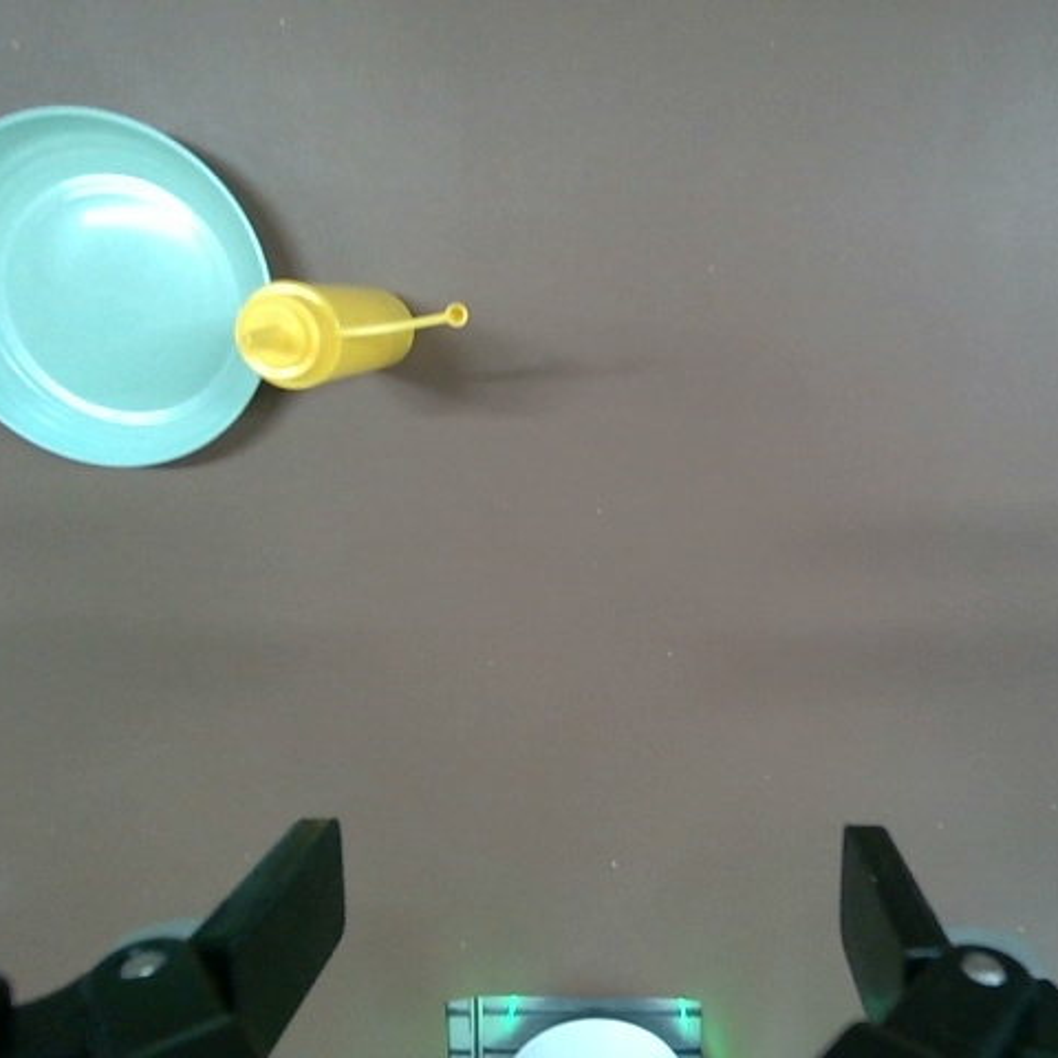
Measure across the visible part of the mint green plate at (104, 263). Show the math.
True size ≈ 19.7 cm
Edge pixels: (106, 113), (106, 463)
Apparent size = 463 − 113 = 350 px
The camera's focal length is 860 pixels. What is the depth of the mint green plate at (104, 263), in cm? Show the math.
Distance from the camera = focal length × true size ÷ apparent size = 860 × 19.7 ÷ 350 = 48.4 cm
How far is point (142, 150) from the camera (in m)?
0.475
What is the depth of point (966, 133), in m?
0.501
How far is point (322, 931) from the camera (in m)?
0.142
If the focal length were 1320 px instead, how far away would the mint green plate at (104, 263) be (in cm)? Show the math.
Distance from the camera = focal length × true size ÷ apparent size = 1320 × 19.7 ÷ 350 = 74.3 cm
